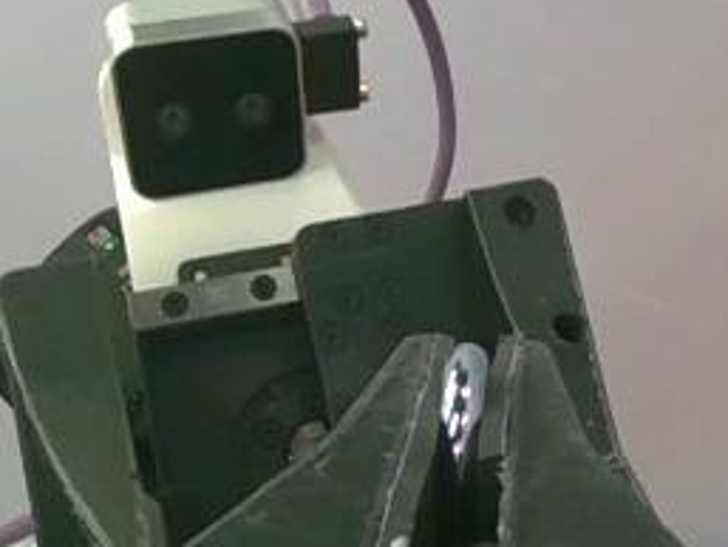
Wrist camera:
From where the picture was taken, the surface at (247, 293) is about 26.8 centimetres away.
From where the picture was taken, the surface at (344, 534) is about 8.7 centimetres away.
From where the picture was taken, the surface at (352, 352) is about 25.1 centimetres away.
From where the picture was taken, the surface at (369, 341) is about 25.2 centimetres away.
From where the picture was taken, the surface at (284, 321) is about 25.4 centimetres away.
